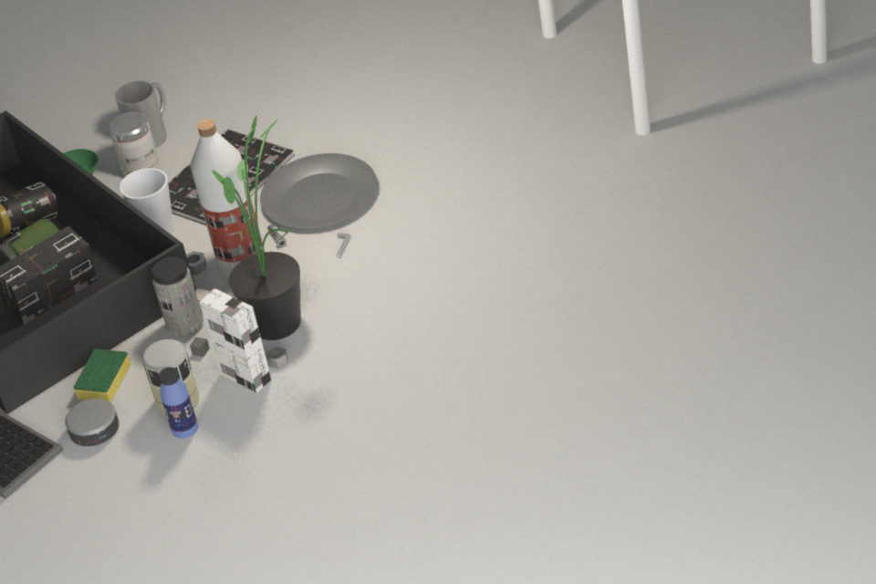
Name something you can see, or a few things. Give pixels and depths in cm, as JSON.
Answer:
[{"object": "mug", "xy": [144, 105], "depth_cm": 412.8}, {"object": "plate", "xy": [318, 190], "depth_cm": 401.7}]

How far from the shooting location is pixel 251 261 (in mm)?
3720

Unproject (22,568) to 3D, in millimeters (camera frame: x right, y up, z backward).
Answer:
(-650, -431, -3407)

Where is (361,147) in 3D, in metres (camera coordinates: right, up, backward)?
(-0.143, 0.272, -4.104)

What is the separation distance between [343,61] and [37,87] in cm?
62.9

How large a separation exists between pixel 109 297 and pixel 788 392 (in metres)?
1.154

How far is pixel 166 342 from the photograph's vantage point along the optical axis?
141.46 inches

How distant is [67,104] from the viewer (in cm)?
434.9

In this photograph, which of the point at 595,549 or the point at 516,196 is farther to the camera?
the point at 516,196

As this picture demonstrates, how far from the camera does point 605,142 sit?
401.0cm

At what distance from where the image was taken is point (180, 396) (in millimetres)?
3521

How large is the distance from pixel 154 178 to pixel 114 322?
34.1cm

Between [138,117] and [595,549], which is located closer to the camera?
[595,549]

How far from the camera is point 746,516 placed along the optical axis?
327.5cm

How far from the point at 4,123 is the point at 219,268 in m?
0.588

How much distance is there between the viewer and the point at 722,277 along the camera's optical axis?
12.094ft

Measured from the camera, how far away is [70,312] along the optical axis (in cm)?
367.1
